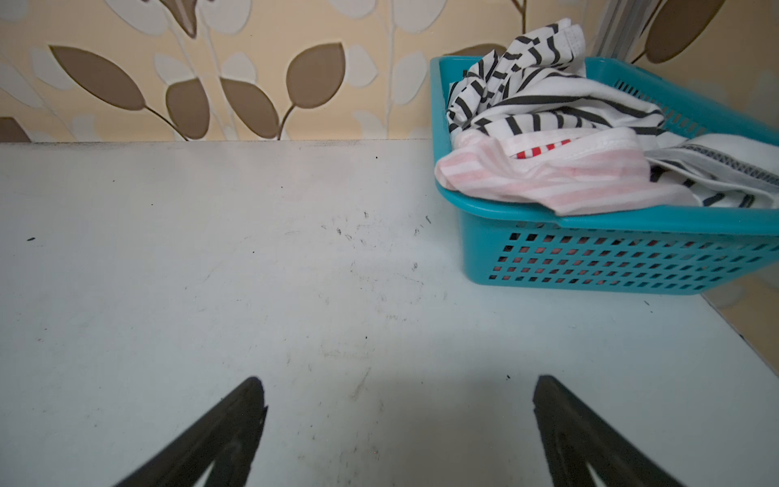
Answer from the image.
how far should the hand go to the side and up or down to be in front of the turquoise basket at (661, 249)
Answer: 0.171 m right, then 0.002 m up
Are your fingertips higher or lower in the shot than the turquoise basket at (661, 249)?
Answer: lower
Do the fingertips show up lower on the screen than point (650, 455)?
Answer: no
